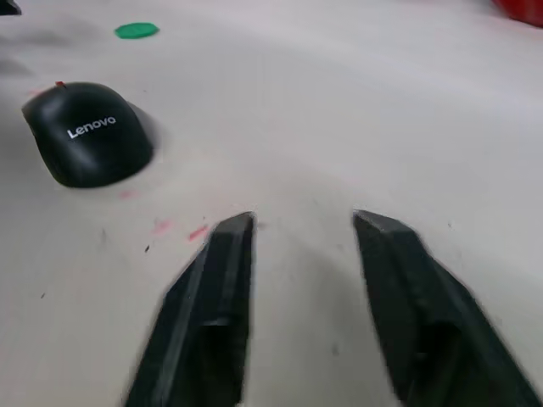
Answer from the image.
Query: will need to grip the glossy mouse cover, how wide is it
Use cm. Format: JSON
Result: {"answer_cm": 6.2}
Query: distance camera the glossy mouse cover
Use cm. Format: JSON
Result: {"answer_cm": 19.0}
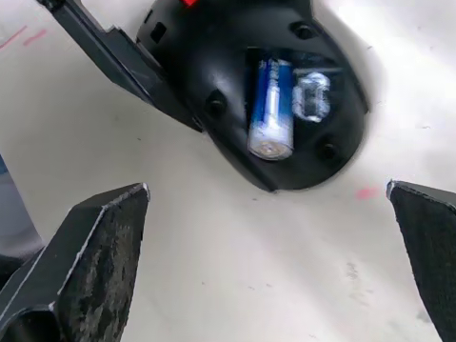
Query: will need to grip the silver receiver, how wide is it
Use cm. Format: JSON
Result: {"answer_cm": 1.2}
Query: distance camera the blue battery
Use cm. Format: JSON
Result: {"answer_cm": 13.3}
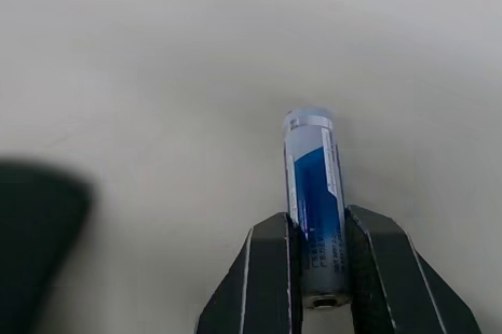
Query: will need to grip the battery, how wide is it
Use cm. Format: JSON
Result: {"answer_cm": 1.2}
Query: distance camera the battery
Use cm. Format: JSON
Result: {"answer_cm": 9.4}
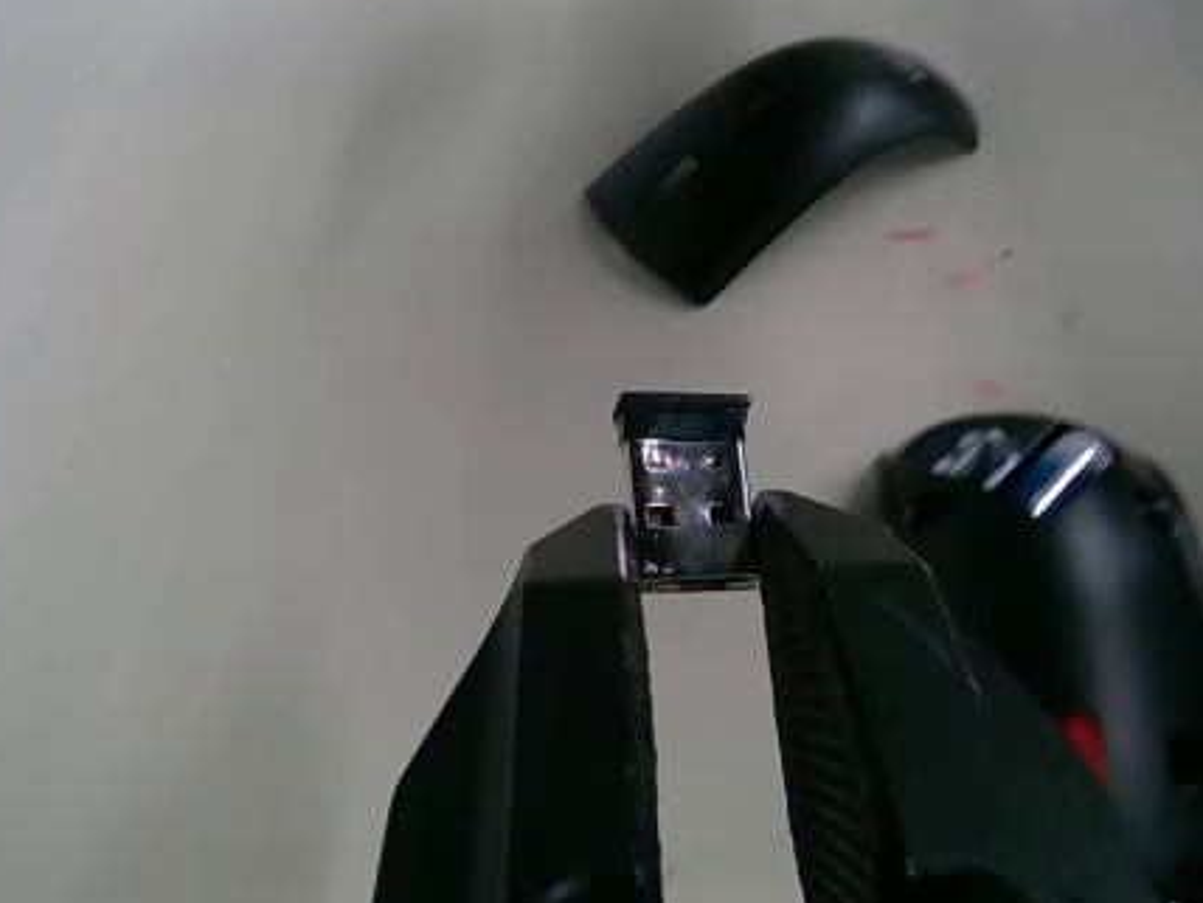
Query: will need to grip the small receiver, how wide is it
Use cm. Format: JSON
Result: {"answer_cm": 1.0}
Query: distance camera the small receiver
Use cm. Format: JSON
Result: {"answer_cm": 10.1}
